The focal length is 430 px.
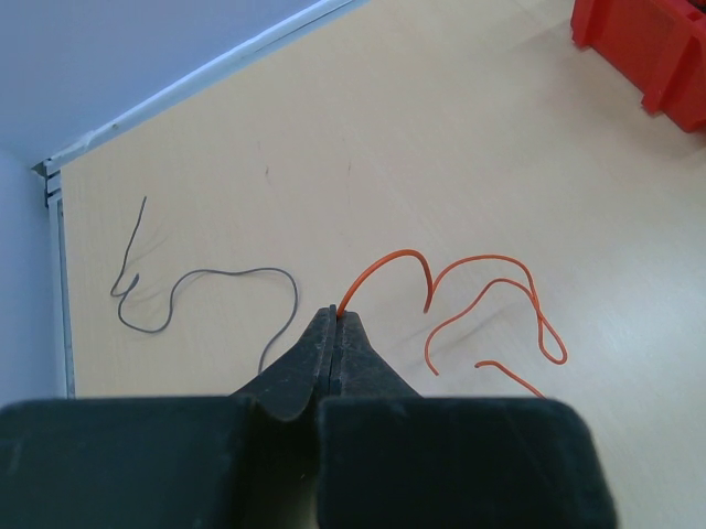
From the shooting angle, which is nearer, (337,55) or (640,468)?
(640,468)

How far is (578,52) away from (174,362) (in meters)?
0.42

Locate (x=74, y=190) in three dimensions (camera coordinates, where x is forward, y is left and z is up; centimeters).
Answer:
(46.3, 30.5, 8.7)

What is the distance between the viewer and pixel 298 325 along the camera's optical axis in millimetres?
326

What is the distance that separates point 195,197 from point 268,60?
18.0 cm

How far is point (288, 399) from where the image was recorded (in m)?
0.07

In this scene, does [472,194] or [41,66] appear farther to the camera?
[41,66]

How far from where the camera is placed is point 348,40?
44.7 cm

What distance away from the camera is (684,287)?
0.880ft

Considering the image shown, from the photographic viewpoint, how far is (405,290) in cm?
31.5

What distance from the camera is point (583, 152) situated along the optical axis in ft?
1.06

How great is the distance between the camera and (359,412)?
0.03 meters

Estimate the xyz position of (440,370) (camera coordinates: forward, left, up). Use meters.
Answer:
(0.285, -0.056, -0.066)

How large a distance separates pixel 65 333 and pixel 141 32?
0.32 meters

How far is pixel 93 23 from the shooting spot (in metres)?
0.43

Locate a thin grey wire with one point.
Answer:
(248,270)

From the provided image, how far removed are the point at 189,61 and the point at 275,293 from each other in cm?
32.7

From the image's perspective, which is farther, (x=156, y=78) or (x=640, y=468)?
(x=156, y=78)

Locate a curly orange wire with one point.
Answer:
(488, 257)
